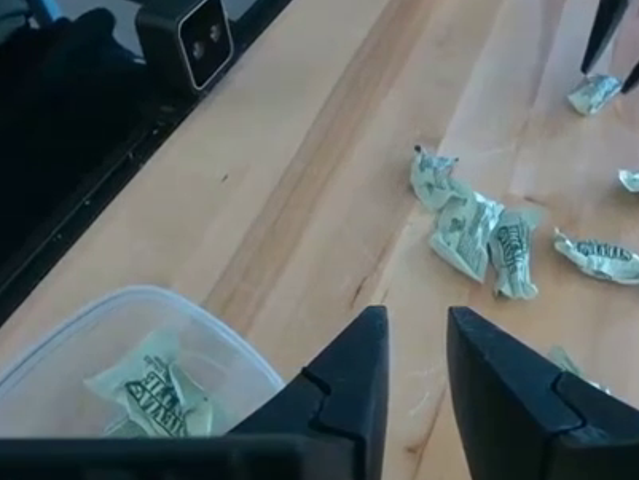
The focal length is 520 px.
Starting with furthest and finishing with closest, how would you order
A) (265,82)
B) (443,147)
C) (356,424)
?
(265,82), (443,147), (356,424)

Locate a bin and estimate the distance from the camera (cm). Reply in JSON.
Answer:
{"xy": [118, 354], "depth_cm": 20.3}

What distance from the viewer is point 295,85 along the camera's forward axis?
329 millimetres

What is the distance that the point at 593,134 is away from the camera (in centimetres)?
31.3

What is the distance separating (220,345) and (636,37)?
387mm

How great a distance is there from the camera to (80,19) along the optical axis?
24.36 inches

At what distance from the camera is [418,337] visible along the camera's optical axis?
23.5 cm

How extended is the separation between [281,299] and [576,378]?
183 millimetres

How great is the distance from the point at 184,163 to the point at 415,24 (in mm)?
198

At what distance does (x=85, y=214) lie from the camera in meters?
0.271

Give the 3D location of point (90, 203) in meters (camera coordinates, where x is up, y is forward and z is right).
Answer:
(0.018, 0.275, -0.114)

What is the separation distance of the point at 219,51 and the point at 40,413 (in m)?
0.208

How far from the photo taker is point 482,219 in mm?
261

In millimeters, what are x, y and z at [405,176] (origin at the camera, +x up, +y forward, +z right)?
(36, 289, 49)

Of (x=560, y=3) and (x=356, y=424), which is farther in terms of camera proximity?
(x=560, y=3)

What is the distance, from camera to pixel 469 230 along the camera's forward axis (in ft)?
0.852

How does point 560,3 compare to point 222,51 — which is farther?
point 560,3

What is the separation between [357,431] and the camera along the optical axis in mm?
60
